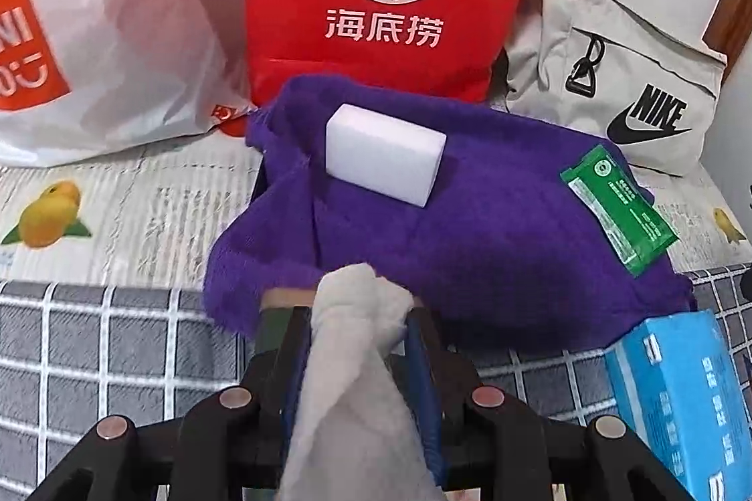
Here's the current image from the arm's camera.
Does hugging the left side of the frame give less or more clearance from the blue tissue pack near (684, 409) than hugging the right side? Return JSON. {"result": "more"}
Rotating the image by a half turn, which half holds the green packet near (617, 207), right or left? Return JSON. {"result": "left"}
